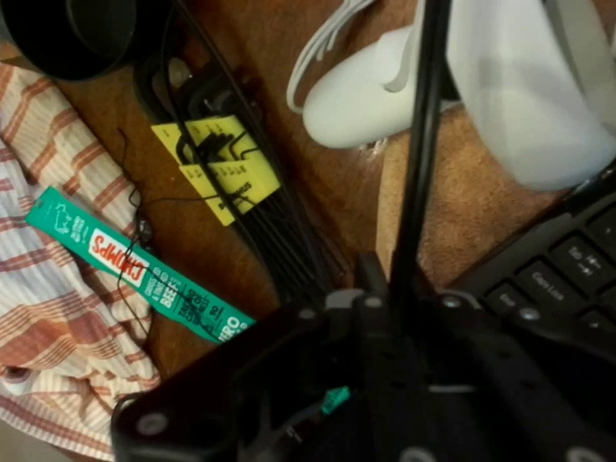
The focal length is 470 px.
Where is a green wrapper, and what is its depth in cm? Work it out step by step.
Position in the image: (159, 292)
Edge pixels: (128, 285), (149, 253)
Apparent size = √((149 − 128)² + (285 − 253)²) = 38 px
Physical size ≈ 2.7 cm
Distance from the camera = focal length × physical size ÷ apparent size = 470 × 2.7 ÷ 38 = 33.4 cm
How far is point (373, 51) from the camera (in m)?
0.203
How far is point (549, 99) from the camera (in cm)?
13.3
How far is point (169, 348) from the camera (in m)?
0.357
